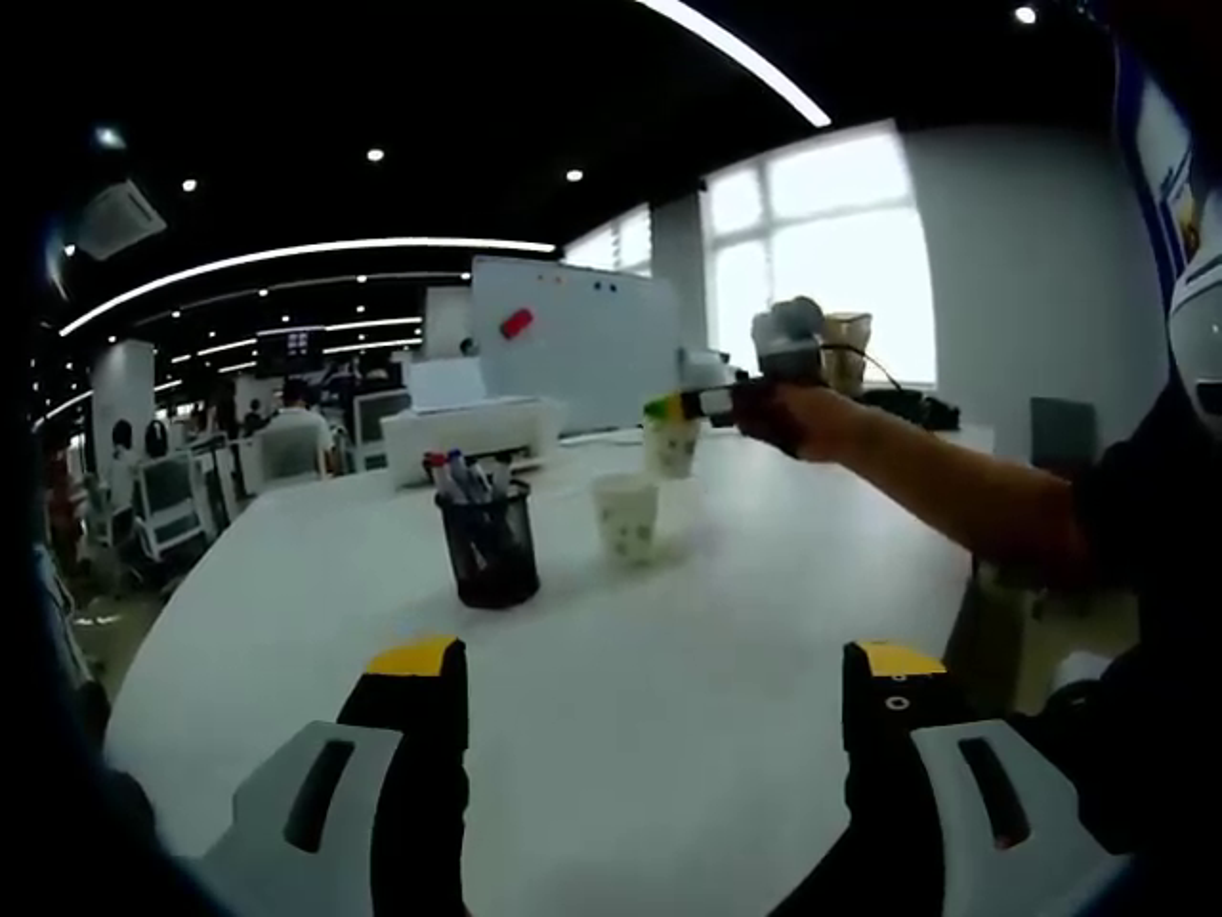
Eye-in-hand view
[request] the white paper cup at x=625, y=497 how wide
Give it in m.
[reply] 0.057
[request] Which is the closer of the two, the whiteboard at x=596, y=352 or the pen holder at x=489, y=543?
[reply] pen holder
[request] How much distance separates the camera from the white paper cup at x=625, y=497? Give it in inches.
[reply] 15.0
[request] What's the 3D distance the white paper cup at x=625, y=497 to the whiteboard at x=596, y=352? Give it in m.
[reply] 1.128
